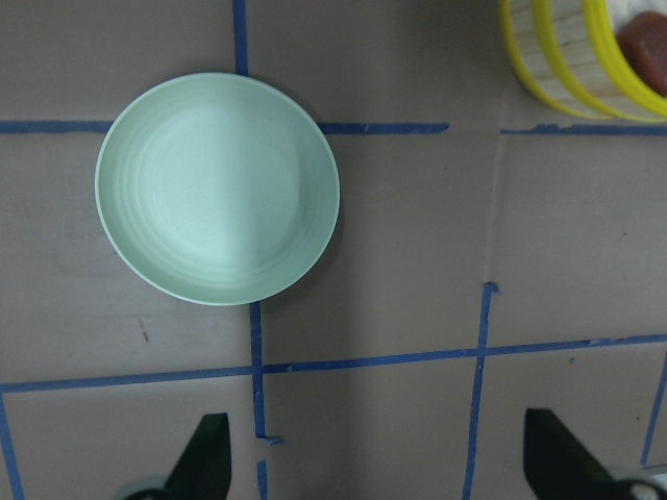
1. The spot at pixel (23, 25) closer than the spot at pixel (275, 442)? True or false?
true
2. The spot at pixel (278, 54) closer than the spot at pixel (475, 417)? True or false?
true
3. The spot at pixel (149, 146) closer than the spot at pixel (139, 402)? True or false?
true
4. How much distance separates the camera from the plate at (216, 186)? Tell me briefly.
About 42.7 centimeters from the camera.
